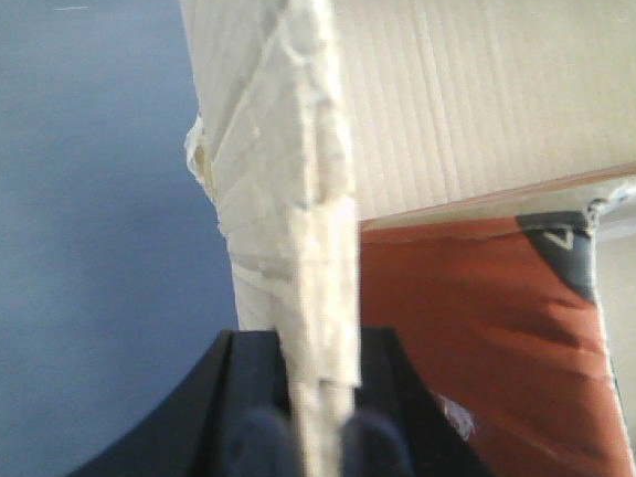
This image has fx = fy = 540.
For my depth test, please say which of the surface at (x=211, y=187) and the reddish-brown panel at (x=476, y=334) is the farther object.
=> the surface at (x=211, y=187)
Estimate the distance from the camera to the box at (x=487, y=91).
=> 29 cm
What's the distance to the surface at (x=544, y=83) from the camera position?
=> 30 cm
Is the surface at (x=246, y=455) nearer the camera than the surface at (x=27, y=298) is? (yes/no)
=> yes
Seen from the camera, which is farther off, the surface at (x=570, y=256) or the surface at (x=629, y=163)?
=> the surface at (x=629, y=163)
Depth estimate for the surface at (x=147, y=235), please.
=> 56 cm
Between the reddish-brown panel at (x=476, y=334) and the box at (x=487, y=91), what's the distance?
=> 18 cm
